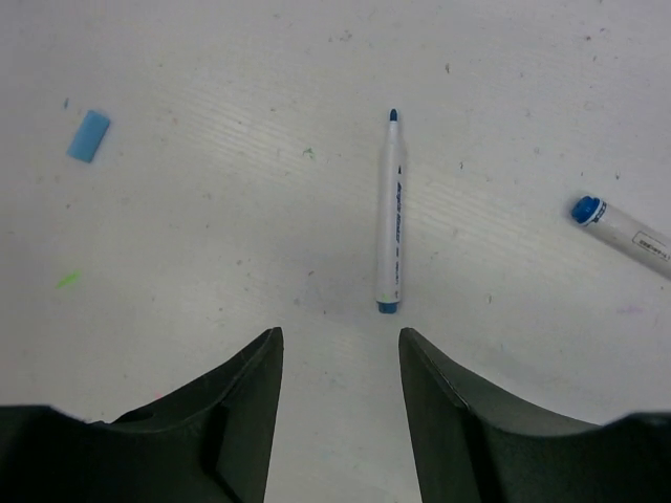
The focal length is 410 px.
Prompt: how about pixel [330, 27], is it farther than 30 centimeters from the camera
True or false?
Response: False.

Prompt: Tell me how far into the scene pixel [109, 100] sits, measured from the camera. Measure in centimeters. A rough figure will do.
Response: Roughly 25 centimeters.

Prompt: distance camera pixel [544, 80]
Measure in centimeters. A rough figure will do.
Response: Roughly 22 centimeters.

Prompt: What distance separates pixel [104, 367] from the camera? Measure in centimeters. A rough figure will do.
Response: Roughly 26 centimeters.

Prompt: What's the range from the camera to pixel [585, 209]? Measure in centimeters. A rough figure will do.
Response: Roughly 21 centimeters.

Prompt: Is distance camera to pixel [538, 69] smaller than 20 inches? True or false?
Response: True.

